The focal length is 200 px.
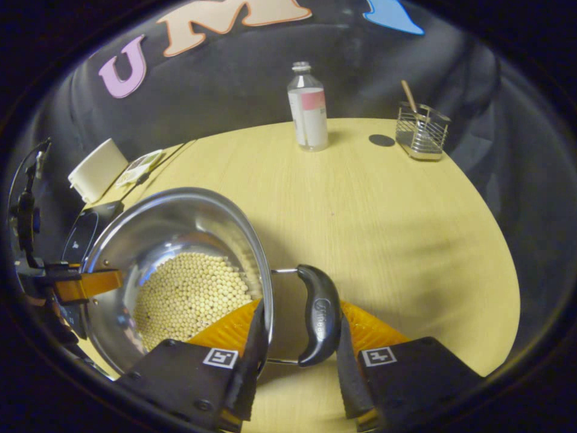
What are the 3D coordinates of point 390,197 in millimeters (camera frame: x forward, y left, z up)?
(248, -144, 32)

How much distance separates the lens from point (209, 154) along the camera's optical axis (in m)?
0.424

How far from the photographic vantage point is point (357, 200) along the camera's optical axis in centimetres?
25.4

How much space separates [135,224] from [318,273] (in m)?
0.244

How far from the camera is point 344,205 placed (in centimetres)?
25.2

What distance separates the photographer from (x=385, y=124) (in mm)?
396

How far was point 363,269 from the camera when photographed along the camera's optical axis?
19.0cm

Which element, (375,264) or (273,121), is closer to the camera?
(375,264)

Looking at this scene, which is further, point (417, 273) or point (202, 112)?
point (202, 112)

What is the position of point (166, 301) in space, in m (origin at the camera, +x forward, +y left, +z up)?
(0.187, 0.155, -0.119)

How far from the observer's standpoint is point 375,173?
283mm

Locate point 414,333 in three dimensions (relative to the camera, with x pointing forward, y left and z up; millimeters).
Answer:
(129, -127, -134)

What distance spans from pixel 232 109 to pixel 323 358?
22.57 inches

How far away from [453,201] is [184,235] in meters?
0.394

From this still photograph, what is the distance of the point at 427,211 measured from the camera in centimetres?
22.0

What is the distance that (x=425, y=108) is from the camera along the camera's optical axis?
0.831ft

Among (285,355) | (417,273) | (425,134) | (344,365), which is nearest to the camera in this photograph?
(344,365)

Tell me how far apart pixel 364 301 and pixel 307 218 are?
13.3 centimetres

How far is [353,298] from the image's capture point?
6.79 inches

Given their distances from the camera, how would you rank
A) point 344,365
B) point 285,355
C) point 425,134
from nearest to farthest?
point 344,365 < point 285,355 < point 425,134

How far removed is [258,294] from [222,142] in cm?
43.7

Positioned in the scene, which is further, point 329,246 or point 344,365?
point 329,246

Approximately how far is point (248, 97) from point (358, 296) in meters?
0.525
